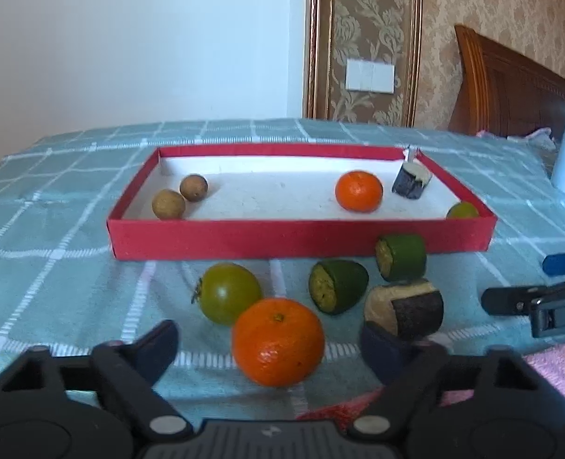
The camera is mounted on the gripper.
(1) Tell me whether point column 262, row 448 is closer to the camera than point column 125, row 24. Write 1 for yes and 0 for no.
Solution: 1
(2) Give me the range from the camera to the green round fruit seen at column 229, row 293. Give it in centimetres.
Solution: ~18.0 centimetres
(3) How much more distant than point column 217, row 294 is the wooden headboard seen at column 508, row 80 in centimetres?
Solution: ~93.6 centimetres
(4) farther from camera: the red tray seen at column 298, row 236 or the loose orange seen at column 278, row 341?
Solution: the red tray
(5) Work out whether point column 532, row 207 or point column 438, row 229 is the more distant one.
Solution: point column 532, row 207
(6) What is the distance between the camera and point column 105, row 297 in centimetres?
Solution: ~20.4 centimetres
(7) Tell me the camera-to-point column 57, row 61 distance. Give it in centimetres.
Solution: ~66.7 centimetres
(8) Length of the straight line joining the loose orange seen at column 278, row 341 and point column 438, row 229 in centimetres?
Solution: ~17.1 centimetres
